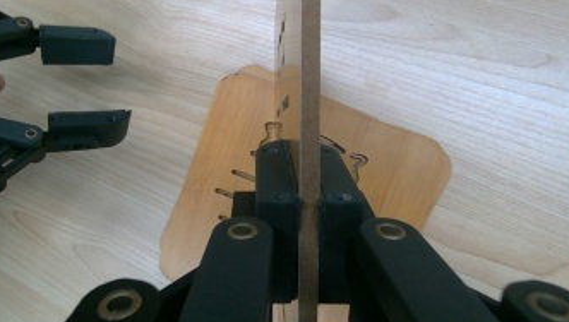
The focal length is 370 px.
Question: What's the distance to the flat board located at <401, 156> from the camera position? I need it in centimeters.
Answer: 20.9 cm

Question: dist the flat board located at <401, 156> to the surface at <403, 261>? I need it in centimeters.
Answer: 15.1 cm

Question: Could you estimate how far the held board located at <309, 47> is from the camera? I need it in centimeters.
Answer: 7.9 cm

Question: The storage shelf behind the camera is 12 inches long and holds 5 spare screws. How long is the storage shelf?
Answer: 12 inches

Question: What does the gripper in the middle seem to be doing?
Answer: Holding a thin panel upright over a slotted wooden piece

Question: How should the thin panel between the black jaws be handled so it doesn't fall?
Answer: Keep a steady, firm grip

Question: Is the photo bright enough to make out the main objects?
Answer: Yes, bright enough

